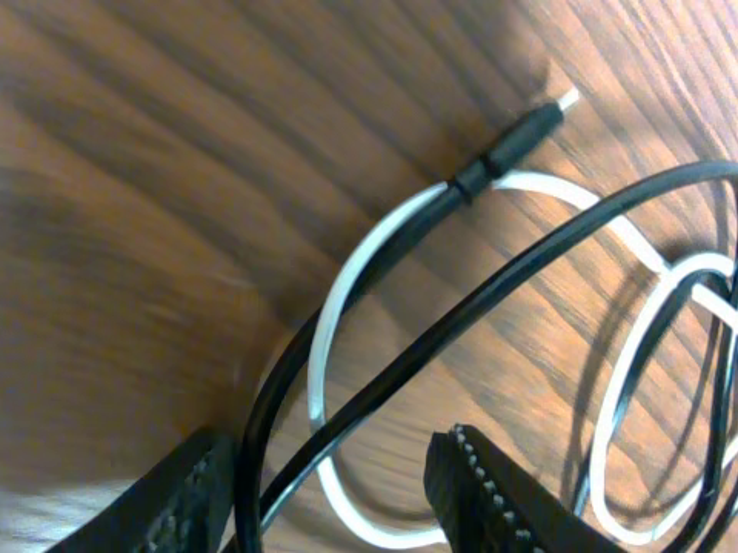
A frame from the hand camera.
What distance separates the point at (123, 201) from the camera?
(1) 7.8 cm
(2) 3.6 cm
1
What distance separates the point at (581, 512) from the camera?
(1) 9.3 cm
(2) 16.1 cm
2
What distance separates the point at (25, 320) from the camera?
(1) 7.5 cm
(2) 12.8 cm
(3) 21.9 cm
1
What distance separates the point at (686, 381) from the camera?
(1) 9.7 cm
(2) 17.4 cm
2
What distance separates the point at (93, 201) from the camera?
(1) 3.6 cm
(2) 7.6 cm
2
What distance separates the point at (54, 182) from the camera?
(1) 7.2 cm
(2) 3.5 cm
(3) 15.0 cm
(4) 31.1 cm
1
